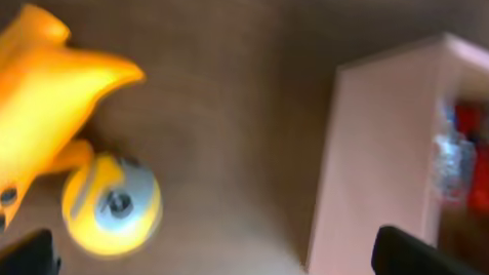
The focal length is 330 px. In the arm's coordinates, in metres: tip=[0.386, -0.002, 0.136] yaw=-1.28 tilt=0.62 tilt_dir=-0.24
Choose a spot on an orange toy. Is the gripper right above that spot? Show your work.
Orange toy: pixel (25, 93)
Spot straight below the gripper: (155, 196)
Error right in the image ≈ -0.067 m
Error up in the image ≈ 0.052 m
Image right, in the arm's axes = (cos(yaw), sin(yaw)) = (cos(-1.28), sin(-1.28)) = (0.287, -0.958)
Image up, in the arm's axes = (-sin(yaw), cos(yaw)) = (0.958, 0.287)
Move = error right × image right + error up × image up = -0.067 × (0.287, -0.958) + 0.052 × (0.958, 0.287) = (0.031, 0.079) m
Target = tip + move = (0.386, -0.002) + (0.031, 0.079) = (0.417, 0.077) m
Length of the move = √(0.031² + 0.079²) = 0.085 m
Lined up (within 0.02 m)? 0.085 ≥ 0.02, so no
